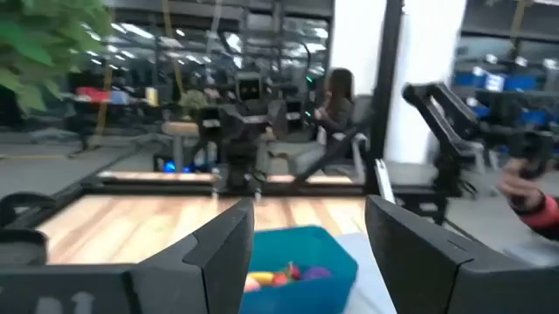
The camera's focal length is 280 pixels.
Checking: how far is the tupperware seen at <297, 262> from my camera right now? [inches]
17 inches
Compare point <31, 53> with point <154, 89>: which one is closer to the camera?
point <31, 53>
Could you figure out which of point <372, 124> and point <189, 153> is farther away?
point <189, 153>
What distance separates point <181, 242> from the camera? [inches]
3 inches
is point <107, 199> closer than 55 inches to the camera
yes
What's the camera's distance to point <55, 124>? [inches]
158 inches
